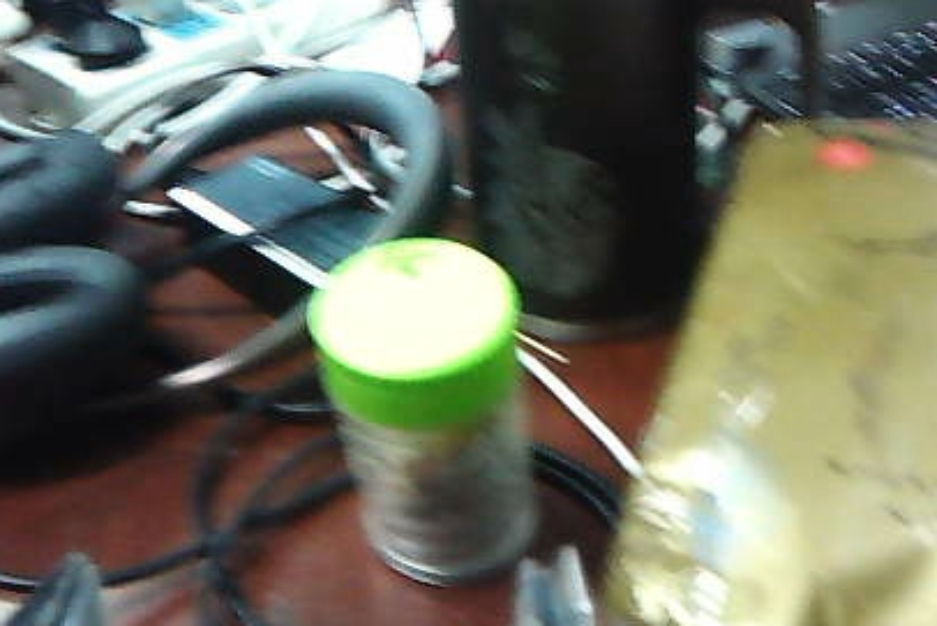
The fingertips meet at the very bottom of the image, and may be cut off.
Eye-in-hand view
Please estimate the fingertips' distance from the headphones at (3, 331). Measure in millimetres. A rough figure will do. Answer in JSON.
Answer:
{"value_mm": 238}
